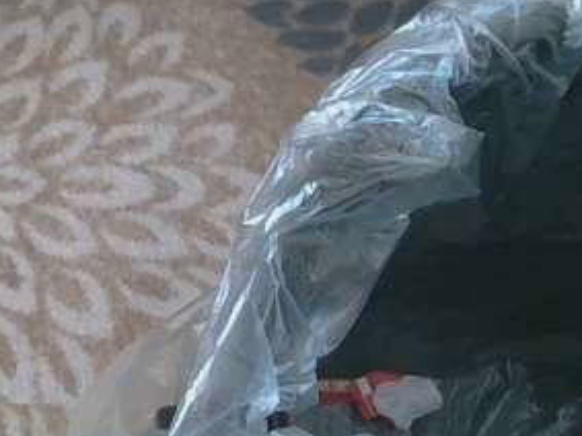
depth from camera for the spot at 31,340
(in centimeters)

50.5 cm

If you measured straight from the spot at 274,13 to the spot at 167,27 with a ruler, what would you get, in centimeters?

9.7 cm

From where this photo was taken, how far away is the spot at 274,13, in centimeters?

70.7 cm

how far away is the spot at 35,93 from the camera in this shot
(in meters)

0.600 m

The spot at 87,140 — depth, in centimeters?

59.3 cm

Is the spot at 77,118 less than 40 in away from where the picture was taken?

yes

